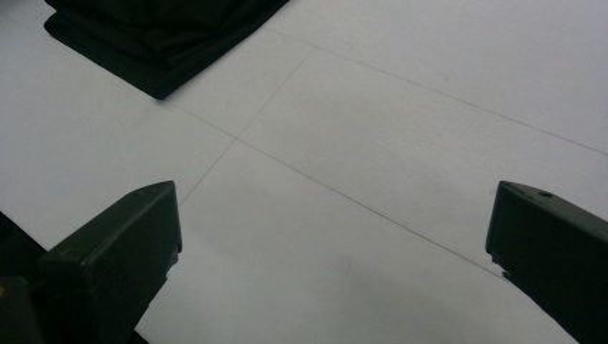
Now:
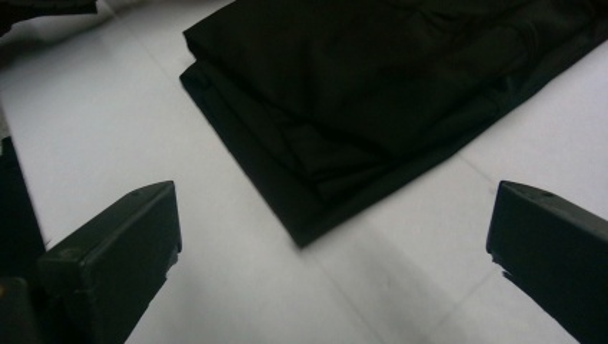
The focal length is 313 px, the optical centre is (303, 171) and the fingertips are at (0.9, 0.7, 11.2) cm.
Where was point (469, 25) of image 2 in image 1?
out of view
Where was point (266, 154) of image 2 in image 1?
[128, 57]
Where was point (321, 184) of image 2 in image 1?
[170, 58]
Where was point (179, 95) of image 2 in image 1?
[49, 41]
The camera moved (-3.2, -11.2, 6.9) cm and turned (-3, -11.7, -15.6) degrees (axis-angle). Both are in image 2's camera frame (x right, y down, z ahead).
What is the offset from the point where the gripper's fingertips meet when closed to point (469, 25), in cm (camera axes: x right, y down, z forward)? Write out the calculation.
Same point in image 1: out of view, so can't triangulate
Depth ≈ 18.5 cm
Right of the camera ≈ 9.9 cm
Down from the camera ≈ -8.8 cm
From the fingertips = (right, down, depth) - fingertips = (9.9, -8.8, 18.5) - (0.9, 0.7, 11.2) = (9.0, -9.5, 7.3) cm
Is that point where the fingertips would close? no
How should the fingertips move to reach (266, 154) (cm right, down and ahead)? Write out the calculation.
Same point in image 1: (128, 57)
Lens distortion: small
Corrected for the turn = (128, 57) rotated by (3, 11.7, 15.6) degrees = (237, 15)
Disparity in y = 15 - 154 = -139 px
Pixels from centre = 15 - 171 = -156 px
Depth = (focal length · move down - pixels from centre · move ahead) / disparity = (313 · (-11.2) - (-156) · 6.9) / (-139) = (-3505.6 - (-1076.4)) / (-139) = -2429.2 / (-139) = 17.5 cm
Right of the camera = (x - centre x) · depth / focal length = (266 - 303) · 17.5 / 313 = -2.1 cm
Down from the camera = (y - centre y) · depth / focal length = (154 - 171) · 17.5 / 313 = -1.0 cm
From the fingertips = (right, down, depth) - fingertips = (-2.1, -1.0, 17.5) - (0.9, 0.7, 11.2) = (-3.0, -1.7, 6.3) cm
Is that point where the fingertips would close? no
